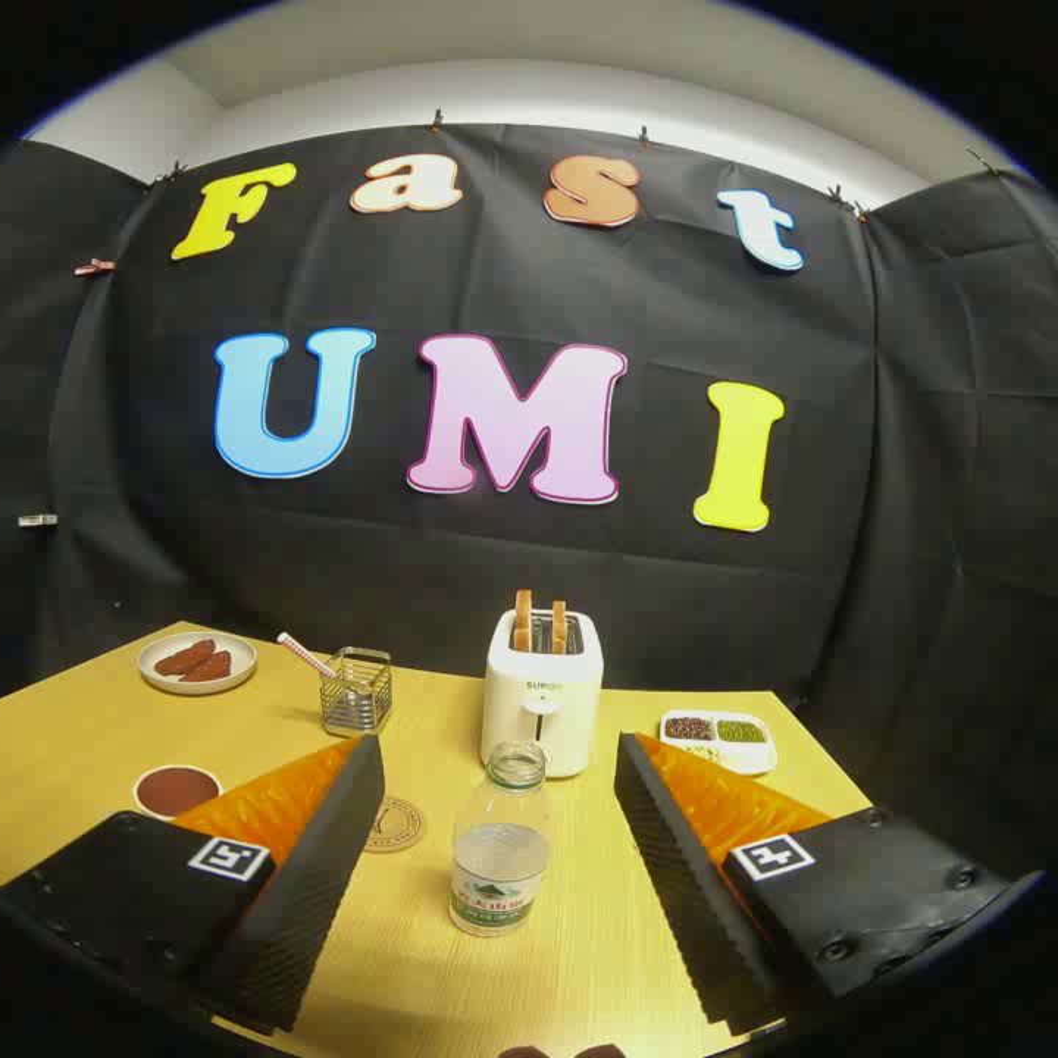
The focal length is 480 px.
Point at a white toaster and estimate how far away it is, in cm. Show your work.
Position in the image: (542, 685)
Edges: (483, 685), (599, 699)
Apparent span = √((599 − 483)² + (699 − 685)²) = 117 px
Physical span ≈ 11.7 cm
Distance = focal length × physical span / apparent span = 480 × 11.7 / 117 = 48.0 cm
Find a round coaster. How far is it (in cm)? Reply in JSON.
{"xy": [398, 817], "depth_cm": 37.0}
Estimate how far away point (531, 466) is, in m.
0.772
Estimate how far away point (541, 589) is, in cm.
80.4
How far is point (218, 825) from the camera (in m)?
0.077
